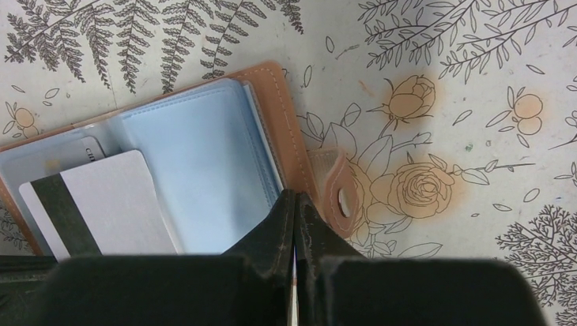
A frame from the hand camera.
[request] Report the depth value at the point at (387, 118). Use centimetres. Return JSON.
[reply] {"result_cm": 14}
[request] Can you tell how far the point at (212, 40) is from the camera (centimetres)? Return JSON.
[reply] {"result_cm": 14}
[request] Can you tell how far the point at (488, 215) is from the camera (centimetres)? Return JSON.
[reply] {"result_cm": 14}
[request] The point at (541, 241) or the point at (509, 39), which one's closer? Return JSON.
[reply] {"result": "point at (509, 39)"}
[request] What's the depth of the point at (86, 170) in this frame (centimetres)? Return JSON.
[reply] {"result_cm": 15}
